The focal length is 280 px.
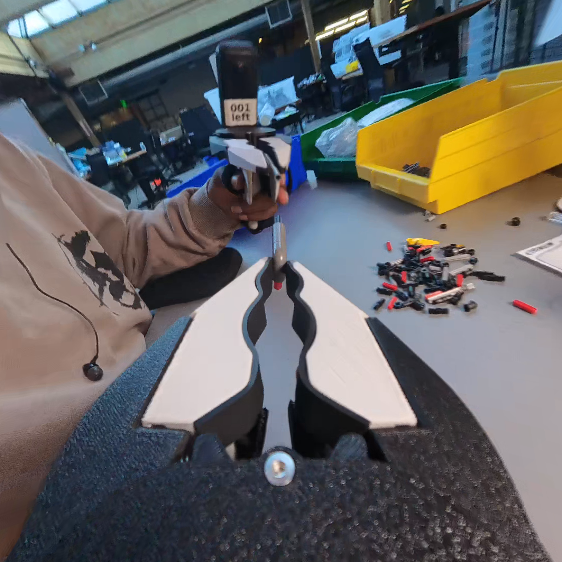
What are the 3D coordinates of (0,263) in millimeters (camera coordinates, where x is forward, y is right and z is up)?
(230, -230, 13)

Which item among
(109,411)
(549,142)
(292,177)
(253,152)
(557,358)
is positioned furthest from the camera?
(292,177)

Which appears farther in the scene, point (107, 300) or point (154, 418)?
point (107, 300)

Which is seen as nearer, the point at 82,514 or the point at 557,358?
the point at 82,514

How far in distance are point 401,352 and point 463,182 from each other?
36.9cm

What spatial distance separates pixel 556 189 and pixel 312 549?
470 millimetres

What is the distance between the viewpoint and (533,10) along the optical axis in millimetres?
3772

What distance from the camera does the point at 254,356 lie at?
7.9cm

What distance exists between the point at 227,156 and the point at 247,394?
10.52 inches

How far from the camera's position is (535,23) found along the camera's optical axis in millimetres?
3807

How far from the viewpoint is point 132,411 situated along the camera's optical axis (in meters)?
0.07

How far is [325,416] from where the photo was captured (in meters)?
0.07

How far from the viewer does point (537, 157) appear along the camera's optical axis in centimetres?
36.3

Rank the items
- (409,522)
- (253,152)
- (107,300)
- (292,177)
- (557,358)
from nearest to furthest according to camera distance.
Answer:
(409,522)
(557,358)
(253,152)
(107,300)
(292,177)

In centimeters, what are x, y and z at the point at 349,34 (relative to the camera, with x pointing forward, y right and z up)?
(451.2, 107.4, 388.2)

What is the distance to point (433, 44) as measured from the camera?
11.307ft

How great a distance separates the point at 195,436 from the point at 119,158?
471.2cm

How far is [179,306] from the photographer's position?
1.325ft

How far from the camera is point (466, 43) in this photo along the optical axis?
15.650 feet

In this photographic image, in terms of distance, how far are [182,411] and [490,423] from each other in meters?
0.19

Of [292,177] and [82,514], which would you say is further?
[292,177]

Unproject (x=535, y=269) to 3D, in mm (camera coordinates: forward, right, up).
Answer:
(251, 230, 9)

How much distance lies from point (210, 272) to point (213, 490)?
387 millimetres
